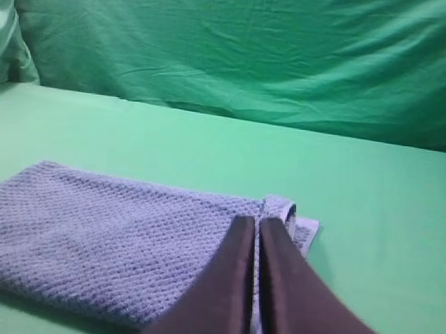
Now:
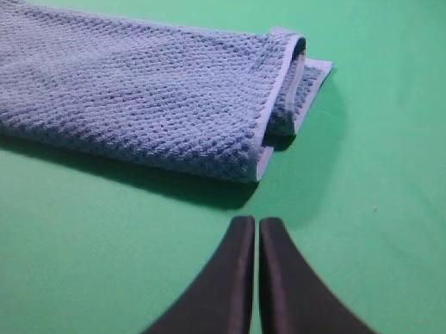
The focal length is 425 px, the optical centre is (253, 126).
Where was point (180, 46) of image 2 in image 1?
[191, 212]
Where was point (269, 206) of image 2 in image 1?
out of view
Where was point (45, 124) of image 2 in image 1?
[78, 296]
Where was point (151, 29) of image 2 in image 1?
[167, 195]
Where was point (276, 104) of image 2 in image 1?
hidden
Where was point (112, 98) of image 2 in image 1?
[134, 269]
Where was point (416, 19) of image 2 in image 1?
[391, 173]
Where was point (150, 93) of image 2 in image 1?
[166, 263]
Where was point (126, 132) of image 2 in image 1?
[146, 306]
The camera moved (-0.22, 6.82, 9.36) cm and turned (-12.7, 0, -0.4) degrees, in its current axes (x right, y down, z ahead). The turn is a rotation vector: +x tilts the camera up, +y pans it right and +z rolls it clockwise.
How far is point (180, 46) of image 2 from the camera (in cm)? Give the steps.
Match in image 1: (191, 212)
Lens distortion: small
With the camera's turn undone = (191, 212) rotated by (12.7, 0, 0.4) degrees = (192, 116)
Parallax in y = 116 - 46 = 70 px
Pixels from centre = 116 - 126 = -10 px
Depth = (focal length · move down - pixels from centre · move ahead) / parallax = (425 · 6.82 - (-10) · 9.36) / 70 = (2898.5 - (-93.6)) / 70 = 2992.1 / 70 = 42.7 cm
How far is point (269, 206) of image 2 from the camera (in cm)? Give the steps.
Match in image 1: out of view, so can't triangulate
Estimated depth ≈ 30.2 cm
